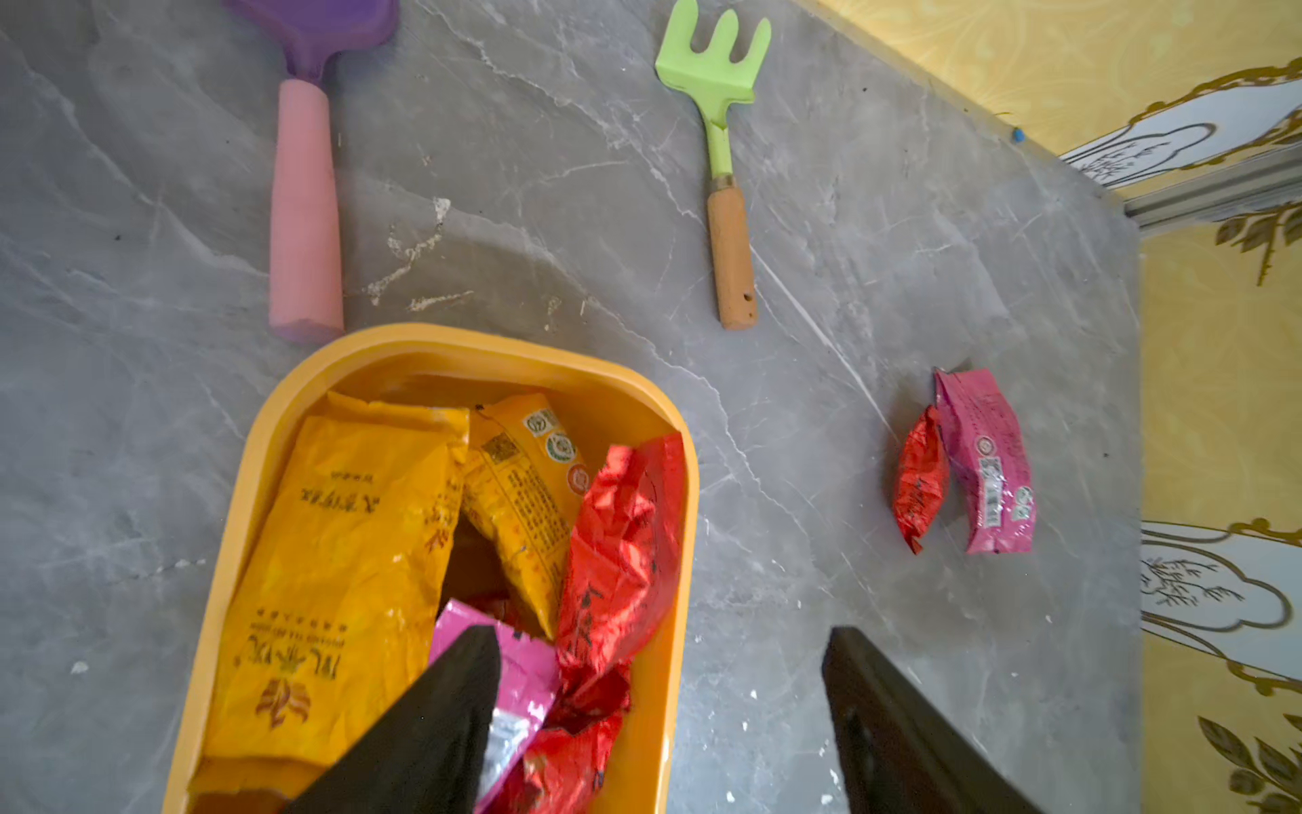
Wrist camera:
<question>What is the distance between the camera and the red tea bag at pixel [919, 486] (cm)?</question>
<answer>about 31.5 centimetres</answer>
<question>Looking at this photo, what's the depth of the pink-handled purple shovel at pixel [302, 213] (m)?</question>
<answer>about 0.190 metres</answer>
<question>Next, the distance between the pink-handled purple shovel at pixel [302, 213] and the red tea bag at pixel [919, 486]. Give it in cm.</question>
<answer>about 37.8 centimetres</answer>
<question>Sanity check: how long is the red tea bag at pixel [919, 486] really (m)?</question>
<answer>about 0.094 metres</answer>
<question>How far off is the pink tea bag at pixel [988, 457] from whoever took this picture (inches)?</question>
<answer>about 13.5 inches</answer>
